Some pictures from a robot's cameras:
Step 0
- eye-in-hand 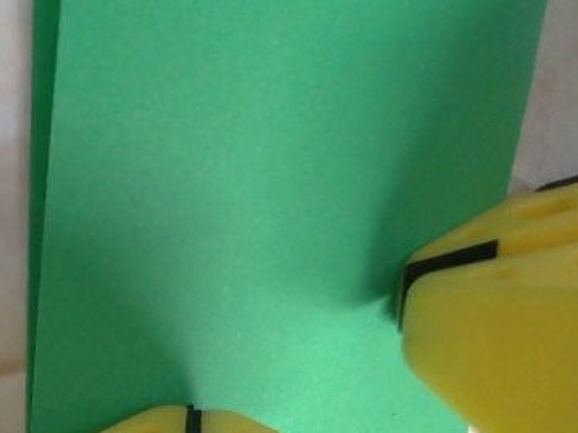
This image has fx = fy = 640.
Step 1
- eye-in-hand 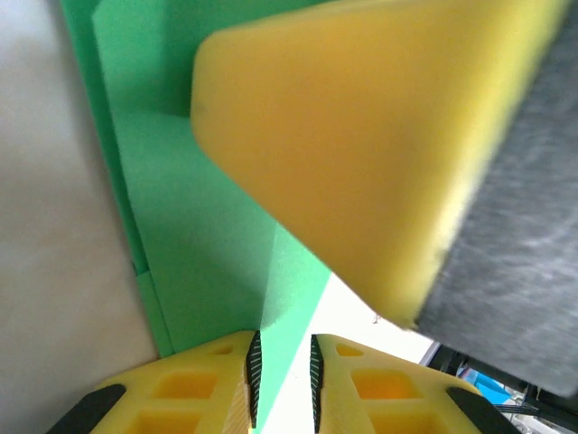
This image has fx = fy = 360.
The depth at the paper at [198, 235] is 70 mm.
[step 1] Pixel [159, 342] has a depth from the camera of 75 mm.
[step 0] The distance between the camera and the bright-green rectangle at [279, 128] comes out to 92 mm.
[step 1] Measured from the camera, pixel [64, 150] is 52 mm away.
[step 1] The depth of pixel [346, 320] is 148 mm.
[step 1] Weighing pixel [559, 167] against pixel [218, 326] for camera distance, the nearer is pixel [559, 167].
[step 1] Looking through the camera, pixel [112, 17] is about 46 mm away.
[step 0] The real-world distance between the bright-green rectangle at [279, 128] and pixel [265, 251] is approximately 18 mm.
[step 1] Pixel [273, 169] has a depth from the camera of 43 mm.
